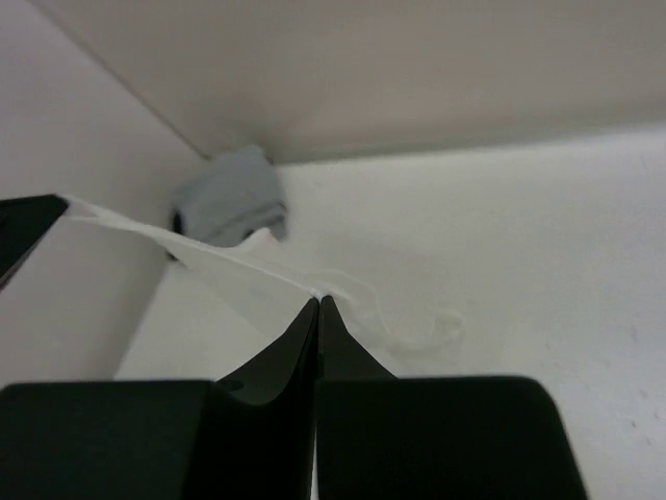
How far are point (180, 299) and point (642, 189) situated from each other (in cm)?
67.4

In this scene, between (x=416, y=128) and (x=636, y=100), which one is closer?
(x=636, y=100)

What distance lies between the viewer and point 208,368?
61.2 centimetres

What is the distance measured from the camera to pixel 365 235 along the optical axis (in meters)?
0.573

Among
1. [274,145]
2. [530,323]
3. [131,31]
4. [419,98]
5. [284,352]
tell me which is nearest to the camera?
[284,352]

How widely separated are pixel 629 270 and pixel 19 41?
3.008 feet

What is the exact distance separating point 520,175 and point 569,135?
7.3 centimetres

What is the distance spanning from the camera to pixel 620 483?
335 millimetres

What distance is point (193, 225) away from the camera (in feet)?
2.302

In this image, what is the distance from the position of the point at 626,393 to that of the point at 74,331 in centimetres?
84.2

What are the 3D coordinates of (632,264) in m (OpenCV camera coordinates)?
(0.293, 0.010, 0.399)

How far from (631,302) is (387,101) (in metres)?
0.390

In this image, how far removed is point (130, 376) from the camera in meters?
0.690

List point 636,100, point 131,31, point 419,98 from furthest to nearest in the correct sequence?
point 131,31, point 419,98, point 636,100

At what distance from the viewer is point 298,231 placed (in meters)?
0.642

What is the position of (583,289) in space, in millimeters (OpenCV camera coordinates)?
(251, 36, 410)

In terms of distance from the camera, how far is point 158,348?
0.686 m

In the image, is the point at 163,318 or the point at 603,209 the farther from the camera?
the point at 163,318

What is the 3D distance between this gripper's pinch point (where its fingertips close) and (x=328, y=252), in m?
0.444

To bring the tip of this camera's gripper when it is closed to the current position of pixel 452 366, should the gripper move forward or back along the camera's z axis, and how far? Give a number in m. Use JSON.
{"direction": "forward", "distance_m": 0.292}

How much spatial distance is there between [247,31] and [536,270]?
1.537 feet

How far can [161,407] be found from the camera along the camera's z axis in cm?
3.3

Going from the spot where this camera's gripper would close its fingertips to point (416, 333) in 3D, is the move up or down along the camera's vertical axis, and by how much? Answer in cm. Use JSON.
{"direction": "down", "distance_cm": 7.4}

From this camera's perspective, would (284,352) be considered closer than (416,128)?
Yes

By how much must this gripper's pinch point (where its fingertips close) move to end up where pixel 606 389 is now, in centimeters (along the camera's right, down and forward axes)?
(25.1, 10.3, 21.7)

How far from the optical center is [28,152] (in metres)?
0.676

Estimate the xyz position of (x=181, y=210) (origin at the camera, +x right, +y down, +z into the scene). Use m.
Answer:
(-0.272, -0.076, 0.725)
